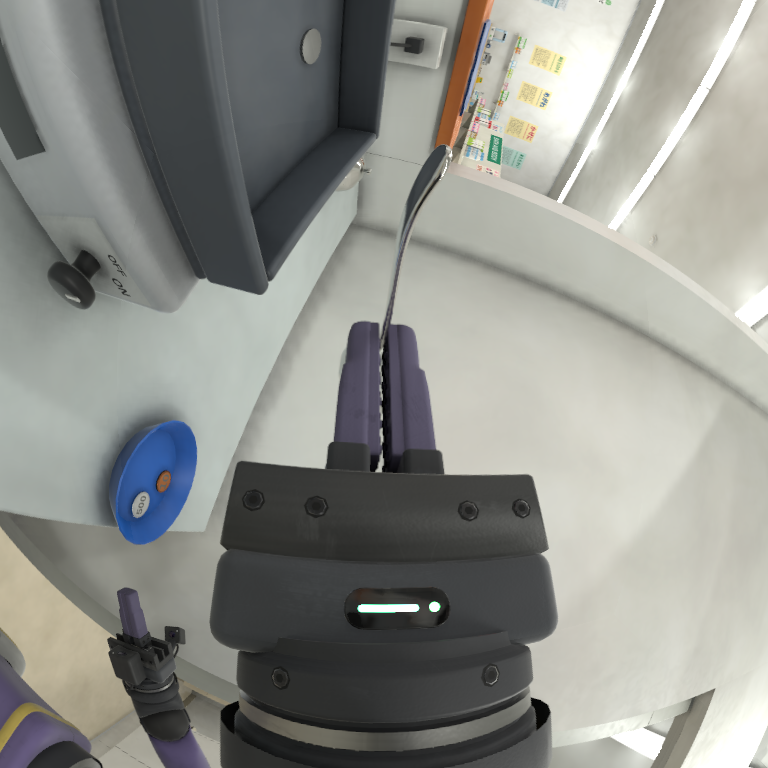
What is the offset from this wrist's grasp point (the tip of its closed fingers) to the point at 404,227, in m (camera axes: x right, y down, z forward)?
(0.006, -0.016, -0.062)

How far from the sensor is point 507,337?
62.1 centimetres

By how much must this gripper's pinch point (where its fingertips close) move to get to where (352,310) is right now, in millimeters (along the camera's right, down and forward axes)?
(-56, -117, 479)

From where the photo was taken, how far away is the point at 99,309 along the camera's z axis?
15.4cm

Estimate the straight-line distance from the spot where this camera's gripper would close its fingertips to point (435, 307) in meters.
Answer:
0.527

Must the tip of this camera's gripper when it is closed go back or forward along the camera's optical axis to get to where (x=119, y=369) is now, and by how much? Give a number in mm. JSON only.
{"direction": "forward", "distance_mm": 58}

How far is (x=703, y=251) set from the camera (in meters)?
1.630

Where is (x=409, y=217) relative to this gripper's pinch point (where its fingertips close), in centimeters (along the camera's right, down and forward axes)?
(0.6, -1.7, -6.6)

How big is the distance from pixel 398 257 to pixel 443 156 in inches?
1.14

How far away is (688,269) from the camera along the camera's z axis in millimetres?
1814

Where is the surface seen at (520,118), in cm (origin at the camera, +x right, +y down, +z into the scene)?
(256.9, -499.7, 466.9)

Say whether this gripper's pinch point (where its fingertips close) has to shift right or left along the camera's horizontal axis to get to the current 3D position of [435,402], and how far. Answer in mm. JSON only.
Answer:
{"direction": "right", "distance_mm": 86}

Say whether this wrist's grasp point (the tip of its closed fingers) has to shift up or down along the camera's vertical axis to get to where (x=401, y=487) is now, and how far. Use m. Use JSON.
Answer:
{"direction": "down", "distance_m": 0.039}

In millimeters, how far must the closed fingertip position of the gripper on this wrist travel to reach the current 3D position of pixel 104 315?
179

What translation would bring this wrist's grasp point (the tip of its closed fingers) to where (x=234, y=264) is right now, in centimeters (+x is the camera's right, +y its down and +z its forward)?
(-5.8, -3.0, -0.9)

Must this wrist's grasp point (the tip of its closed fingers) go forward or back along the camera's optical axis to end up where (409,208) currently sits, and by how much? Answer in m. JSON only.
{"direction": "back", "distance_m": 0.066}

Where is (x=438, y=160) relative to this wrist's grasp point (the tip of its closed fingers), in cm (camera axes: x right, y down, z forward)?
(1.1, -2.3, -7.8)

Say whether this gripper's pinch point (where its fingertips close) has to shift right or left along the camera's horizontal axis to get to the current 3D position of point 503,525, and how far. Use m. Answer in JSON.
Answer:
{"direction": "right", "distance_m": 0.027}
